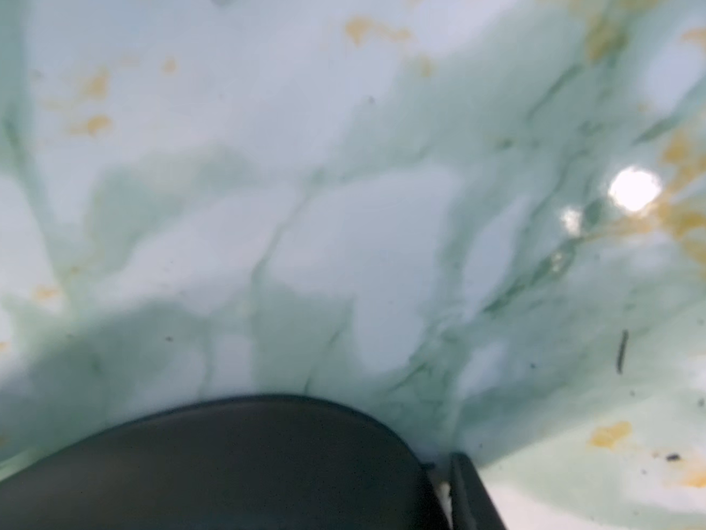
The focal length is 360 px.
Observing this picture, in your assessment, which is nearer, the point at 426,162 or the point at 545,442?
the point at 426,162

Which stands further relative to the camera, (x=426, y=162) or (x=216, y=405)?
(x=216, y=405)

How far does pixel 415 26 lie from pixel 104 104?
5.4cm

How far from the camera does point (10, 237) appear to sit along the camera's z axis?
84 millimetres

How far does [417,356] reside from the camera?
0.077m

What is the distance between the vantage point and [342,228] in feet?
0.226

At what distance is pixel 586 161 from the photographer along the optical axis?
5.6 centimetres

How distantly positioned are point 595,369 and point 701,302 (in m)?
0.023

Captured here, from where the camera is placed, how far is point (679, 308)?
6.2 cm

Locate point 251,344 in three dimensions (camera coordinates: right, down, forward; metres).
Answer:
(-0.022, 0.017, 0.084)

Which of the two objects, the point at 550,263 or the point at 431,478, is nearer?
the point at 550,263

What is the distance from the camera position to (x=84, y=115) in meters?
0.069

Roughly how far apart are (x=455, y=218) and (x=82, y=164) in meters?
0.069

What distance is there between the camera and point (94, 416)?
104mm

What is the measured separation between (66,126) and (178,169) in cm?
2.0

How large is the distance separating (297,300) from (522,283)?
4.6cm

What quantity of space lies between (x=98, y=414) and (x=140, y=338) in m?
0.031

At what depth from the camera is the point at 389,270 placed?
2.77 inches

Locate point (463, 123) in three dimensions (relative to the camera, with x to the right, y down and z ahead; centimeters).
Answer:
(1.8, -2.2, 5.7)

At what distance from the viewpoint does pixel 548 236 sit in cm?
6.2

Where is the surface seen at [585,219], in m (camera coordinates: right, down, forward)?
(0.041, -0.008, 0.059)
